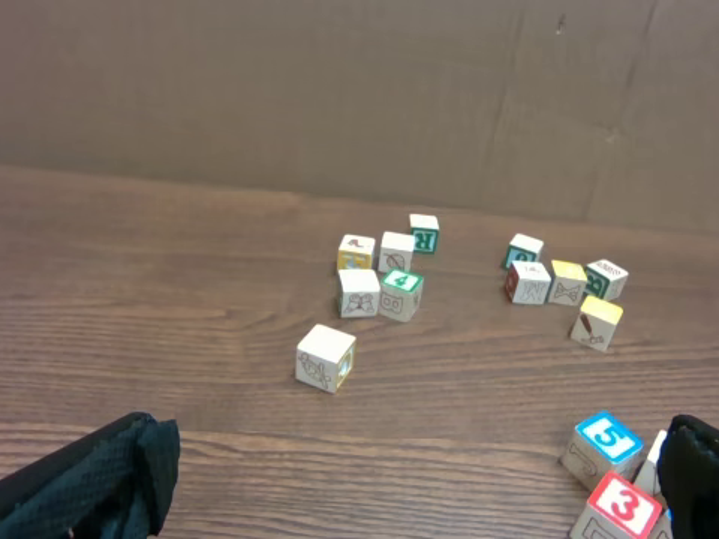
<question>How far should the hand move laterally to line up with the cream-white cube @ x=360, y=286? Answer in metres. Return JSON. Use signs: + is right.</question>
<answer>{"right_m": -0.03}</answer>
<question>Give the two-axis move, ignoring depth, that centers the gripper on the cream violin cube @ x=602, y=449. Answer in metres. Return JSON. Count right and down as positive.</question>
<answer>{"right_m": 0.12, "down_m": 0.14}</answer>
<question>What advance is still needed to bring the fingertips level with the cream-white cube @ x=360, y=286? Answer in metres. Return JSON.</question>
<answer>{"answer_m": 0.28}</answer>
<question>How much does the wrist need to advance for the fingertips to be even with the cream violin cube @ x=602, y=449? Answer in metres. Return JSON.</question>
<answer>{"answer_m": 0.13}</answer>
